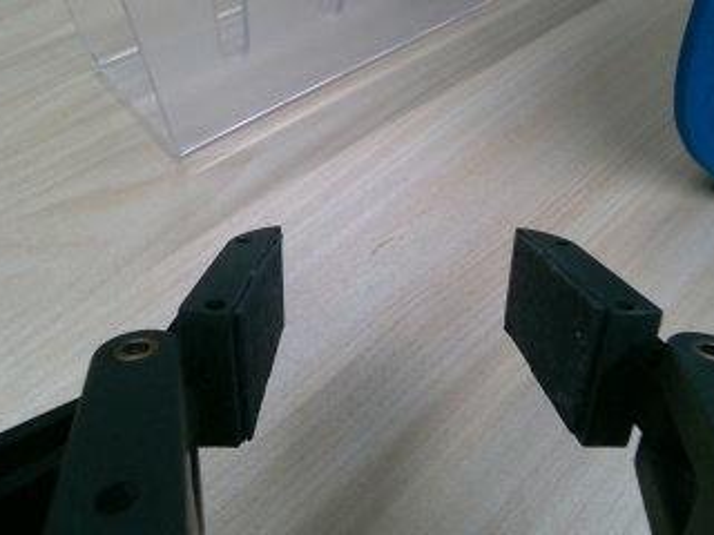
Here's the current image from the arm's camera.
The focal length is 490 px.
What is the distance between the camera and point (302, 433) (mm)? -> ~121 millimetres
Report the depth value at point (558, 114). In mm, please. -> ~189 millimetres
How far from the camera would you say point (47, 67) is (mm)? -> ~191 millimetres
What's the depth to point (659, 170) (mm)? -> ~175 millimetres
